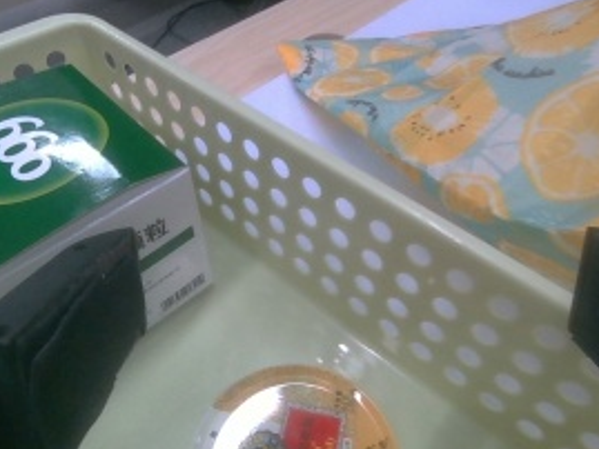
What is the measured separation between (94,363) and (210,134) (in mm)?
141

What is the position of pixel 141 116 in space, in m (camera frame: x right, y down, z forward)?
(-0.076, -0.052, 0.232)

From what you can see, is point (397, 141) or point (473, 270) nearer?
point (473, 270)

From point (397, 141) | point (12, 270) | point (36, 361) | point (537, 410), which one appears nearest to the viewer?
point (36, 361)

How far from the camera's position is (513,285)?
141 millimetres

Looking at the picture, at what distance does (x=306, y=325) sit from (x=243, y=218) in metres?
0.055

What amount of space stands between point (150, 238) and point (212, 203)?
63 millimetres

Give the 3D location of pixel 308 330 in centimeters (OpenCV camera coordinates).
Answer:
(0.4, 4.6, 21.2)

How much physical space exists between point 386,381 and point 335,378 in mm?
36

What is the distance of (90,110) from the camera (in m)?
0.181

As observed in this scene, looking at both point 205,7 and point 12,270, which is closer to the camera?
point 12,270

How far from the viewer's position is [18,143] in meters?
0.167

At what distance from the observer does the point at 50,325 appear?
63 mm

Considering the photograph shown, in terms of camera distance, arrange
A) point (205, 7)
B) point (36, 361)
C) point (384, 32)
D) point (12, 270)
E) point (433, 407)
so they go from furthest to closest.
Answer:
point (205, 7) > point (384, 32) > point (433, 407) > point (12, 270) > point (36, 361)

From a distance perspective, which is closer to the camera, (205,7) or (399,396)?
(399,396)

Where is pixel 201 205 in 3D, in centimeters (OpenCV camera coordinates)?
(-4.9, -0.9, 24.2)

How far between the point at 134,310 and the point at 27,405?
0.030 metres

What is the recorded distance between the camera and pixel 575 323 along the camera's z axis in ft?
0.305

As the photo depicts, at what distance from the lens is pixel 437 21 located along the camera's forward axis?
1.342ft

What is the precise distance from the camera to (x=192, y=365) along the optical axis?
201 mm

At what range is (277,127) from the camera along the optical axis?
6.94 inches

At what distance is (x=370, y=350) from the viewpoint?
0.207 meters

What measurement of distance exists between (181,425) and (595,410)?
14.2 centimetres
